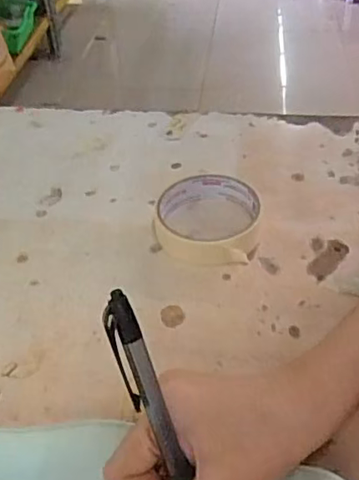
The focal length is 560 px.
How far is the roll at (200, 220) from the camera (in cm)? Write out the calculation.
Edge pixels: (153, 219), (259, 219)
Actual span ≈ 8.5 cm
Apparent span = 259 − 153 = 106 px
Distance from the camera = focal length × actual span ÷ apparent span = 560 × 8.5 ÷ 106 = 44.9 cm
